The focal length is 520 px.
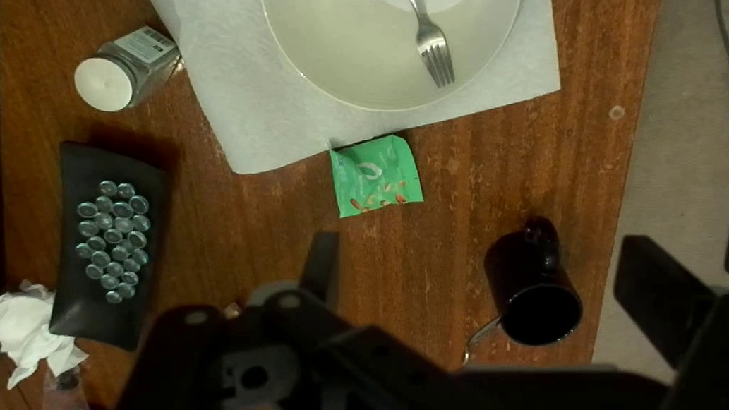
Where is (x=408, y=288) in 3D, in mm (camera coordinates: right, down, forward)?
(54, 100, 621)

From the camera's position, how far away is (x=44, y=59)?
494 mm

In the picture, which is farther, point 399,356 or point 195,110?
point 195,110

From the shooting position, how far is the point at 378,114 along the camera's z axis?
508 mm

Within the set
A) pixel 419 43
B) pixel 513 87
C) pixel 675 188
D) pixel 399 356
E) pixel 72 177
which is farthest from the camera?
pixel 675 188

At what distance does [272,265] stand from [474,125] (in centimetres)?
27.9

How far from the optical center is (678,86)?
49.65 inches

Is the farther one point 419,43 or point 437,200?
point 437,200

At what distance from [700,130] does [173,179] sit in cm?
132.6

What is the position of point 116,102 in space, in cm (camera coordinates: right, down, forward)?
(-19.1, -7.9, 40.3)

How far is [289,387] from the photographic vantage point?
118mm

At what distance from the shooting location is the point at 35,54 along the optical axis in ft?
1.614

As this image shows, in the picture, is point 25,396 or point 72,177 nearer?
point 72,177

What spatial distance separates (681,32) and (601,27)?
3.075 feet

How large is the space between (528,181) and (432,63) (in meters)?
0.174

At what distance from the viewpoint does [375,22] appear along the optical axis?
0.463 meters

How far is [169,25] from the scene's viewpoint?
0.465 metres

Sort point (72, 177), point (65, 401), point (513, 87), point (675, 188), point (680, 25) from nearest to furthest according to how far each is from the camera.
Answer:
point (513, 87), point (72, 177), point (65, 401), point (680, 25), point (675, 188)

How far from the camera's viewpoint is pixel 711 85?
1258 millimetres

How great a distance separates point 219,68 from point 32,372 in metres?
0.453

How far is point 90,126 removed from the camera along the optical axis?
0.526m

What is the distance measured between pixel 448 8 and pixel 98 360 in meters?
0.607

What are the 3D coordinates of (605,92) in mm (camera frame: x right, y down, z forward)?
(235, -110, 498)
